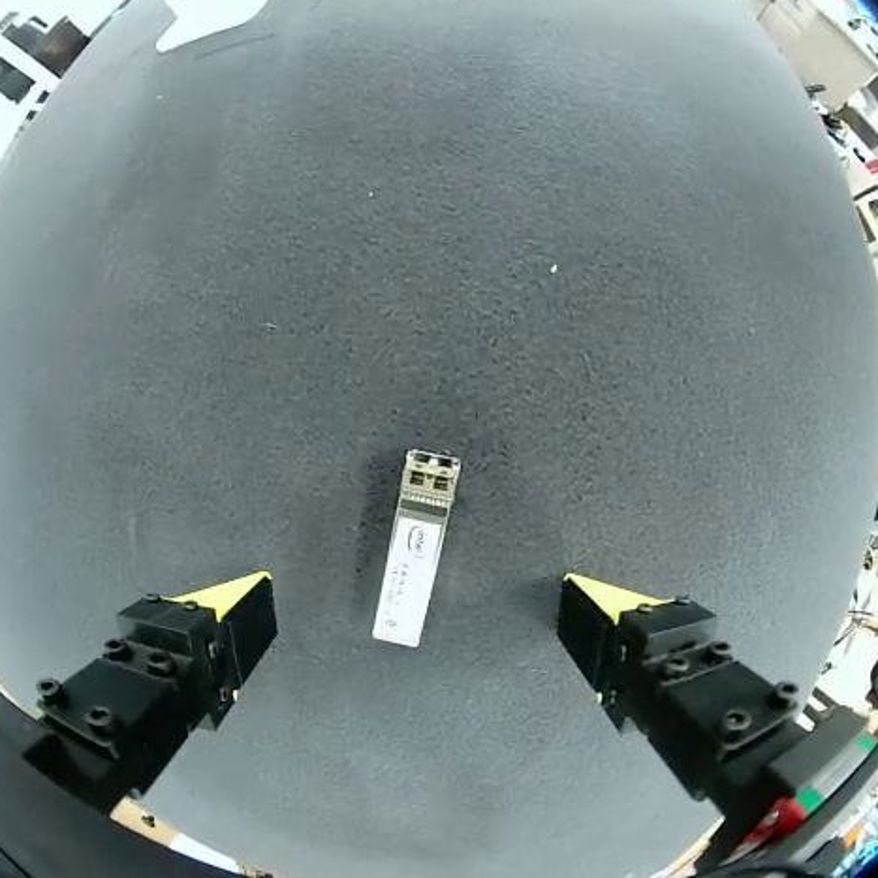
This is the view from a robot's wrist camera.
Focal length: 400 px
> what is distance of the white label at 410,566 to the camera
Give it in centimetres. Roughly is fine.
10 centimetres.
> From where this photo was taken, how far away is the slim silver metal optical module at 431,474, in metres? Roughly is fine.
0.10 metres.
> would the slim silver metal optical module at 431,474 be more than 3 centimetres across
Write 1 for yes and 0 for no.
0
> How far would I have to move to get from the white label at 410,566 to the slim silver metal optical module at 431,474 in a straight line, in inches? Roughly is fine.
1 inch.
